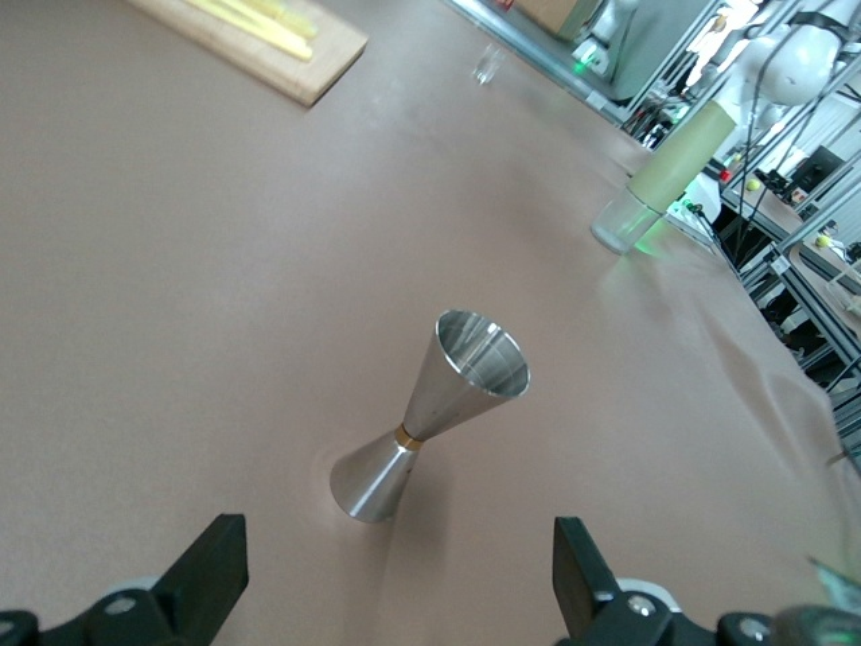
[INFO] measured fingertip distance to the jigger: 7.8 cm
